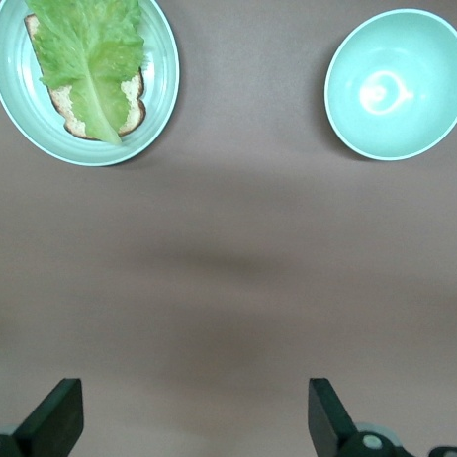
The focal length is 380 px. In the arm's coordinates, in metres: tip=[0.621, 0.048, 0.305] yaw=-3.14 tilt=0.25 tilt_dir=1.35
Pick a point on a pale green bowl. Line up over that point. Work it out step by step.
Pale green bowl: at (399, 79)
Where the gripper would land: (225, 208)
Offset right in the image ≈ 0.181 m
Offset up in the image ≈ 0.139 m
Image right, in the arm's axes = (cos(yaw), sin(yaw)) = (cos(-3.14), sin(-3.14)) = (-1.000, -0.002)
Image up, in the arm's axes = (-sin(yaw), cos(yaw)) = (0.002, -1.000)
Move = offset right · image right + offset up · image up = 0.181 · (-1.000, -0.002) + 0.139 · (0.002, -1.000) = (-0.181, -0.139) m
Target = tip + move = (0.621, 0.048) + (-0.181, -0.139) = (0.440, -0.091) m
Distance to move = √((-0.181)² + (-0.139)²) = 0.228 m
Lined up already (within 0.02 m)? 0.228 ≥ 0.02, so no
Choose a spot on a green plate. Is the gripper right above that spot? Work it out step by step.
Green plate: at (16, 73)
Where the gripper would land: (225, 208)
Offset right in the image ≈ -0.225 m
Offset up in the image ≈ 0.154 m
Image right, in the arm's axes = (cos(yaw), sin(yaw)) = (cos(-3.14), sin(-3.14)) = (-1.000, -0.002)
Image up, in the arm's axes = (-sin(yaw), cos(yaw)) = (0.002, -1.000)
Move = offset right · image right + offset up · image up = -0.225 · (-1.000, -0.002) + 0.154 · (0.002, -1.000) = (0.225, -0.154) m
Target = tip + move = (0.621, 0.048) + (0.225, -0.154) = (0.846, -0.106) m
Distance to move = √(0.225² + (-0.154)²) = 0.273 m
Lined up (within 0.02 m)? 0.273 ≥ 0.02, so no
